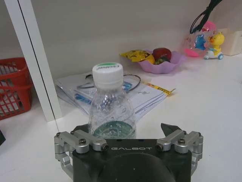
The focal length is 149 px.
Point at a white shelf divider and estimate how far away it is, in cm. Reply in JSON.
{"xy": [34, 61], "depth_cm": 29.0}
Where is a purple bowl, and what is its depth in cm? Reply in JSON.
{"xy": [160, 62], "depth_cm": 57.1}
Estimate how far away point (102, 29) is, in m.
0.572
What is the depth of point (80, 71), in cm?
59.8
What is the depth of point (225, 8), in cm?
80.9
